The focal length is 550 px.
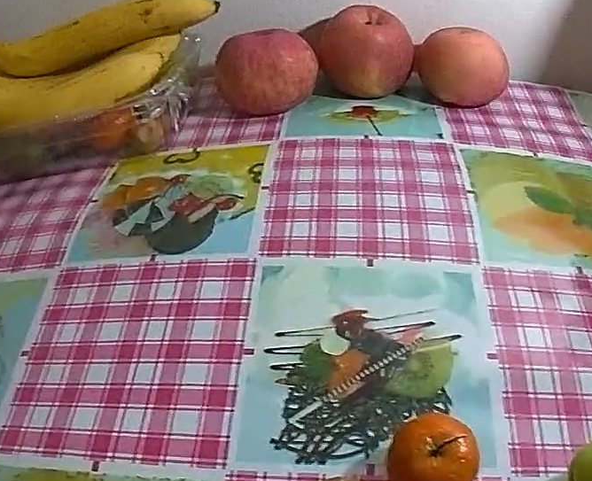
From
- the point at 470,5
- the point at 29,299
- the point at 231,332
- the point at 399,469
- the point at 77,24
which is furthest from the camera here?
the point at 470,5

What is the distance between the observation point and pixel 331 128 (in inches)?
15.93

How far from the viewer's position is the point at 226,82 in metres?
0.408

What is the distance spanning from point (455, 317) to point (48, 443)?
0.696 feet

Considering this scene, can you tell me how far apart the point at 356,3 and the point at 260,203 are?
22.9 cm

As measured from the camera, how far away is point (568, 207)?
327 mm

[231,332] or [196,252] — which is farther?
[196,252]

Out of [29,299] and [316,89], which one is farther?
[316,89]

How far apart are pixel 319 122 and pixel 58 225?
0.663 feet

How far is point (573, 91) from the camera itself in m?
0.459

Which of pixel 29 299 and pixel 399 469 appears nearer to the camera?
pixel 399 469

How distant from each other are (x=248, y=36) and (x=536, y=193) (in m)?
0.238

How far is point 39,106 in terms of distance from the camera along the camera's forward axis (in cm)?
36.7

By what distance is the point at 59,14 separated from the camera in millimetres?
451

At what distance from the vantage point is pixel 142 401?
243mm

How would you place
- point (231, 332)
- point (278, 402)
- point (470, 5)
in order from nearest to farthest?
point (278, 402), point (231, 332), point (470, 5)

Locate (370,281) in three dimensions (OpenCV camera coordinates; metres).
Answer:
(0.040, 0.021, 0.288)

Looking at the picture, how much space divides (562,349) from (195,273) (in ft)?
0.655

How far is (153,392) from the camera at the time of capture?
0.246 m

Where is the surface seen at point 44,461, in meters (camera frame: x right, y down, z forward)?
(-0.120, 0.097, 0.222)

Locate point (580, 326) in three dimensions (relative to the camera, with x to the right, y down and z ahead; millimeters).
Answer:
(151, 37, 259)

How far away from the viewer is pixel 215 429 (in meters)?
0.230

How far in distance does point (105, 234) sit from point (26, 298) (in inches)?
2.52
